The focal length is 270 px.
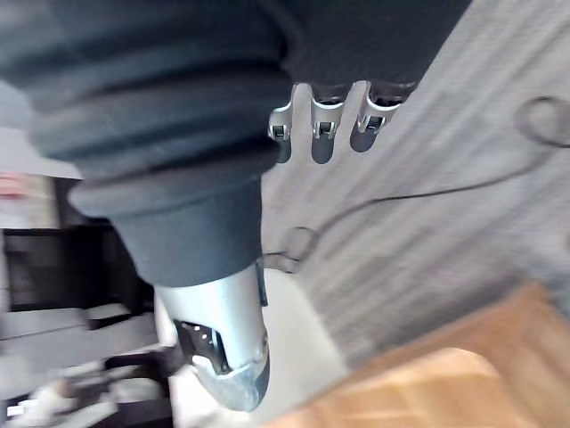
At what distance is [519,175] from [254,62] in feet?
2.061

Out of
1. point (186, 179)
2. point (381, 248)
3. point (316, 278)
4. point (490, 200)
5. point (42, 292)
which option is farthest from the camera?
point (42, 292)

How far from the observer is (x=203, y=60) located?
1.66 inches

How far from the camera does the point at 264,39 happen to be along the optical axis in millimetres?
47

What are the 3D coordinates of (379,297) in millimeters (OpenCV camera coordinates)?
(274, 196, 709)

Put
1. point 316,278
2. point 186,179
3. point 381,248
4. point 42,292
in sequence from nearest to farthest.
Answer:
point 186,179 → point 381,248 → point 316,278 → point 42,292

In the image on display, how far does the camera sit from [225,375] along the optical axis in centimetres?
7.8

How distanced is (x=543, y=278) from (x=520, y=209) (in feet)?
0.412

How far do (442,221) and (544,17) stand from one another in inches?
15.62

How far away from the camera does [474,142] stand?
0.536 m

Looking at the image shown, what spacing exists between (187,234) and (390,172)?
2.302 feet

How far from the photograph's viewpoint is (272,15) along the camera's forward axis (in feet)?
0.152

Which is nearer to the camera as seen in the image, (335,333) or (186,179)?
(186,179)

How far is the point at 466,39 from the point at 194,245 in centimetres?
73.2

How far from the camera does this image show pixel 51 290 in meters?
1.438

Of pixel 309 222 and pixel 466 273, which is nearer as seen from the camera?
pixel 466 273

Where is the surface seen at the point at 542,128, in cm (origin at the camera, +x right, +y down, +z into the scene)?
(46.4, -16.4, 45.8)

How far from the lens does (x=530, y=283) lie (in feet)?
1.562

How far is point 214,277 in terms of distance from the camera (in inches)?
2.45

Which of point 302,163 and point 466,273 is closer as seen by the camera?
point 466,273

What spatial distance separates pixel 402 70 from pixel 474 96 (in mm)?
620

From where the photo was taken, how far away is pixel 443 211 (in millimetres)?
584

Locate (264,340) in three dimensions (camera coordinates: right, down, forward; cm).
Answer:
(-0.3, 3.5, 8.1)
